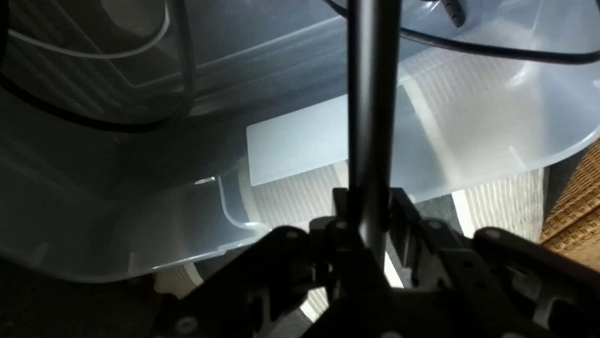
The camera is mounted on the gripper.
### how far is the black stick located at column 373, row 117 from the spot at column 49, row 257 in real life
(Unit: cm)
24.4 cm

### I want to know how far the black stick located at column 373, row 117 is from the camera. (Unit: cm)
13.0 cm

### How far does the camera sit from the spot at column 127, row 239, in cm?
26.5 cm

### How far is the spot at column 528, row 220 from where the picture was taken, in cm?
31.7 cm

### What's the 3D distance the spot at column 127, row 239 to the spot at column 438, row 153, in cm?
24.1 cm

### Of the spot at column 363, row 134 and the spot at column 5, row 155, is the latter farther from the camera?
yes

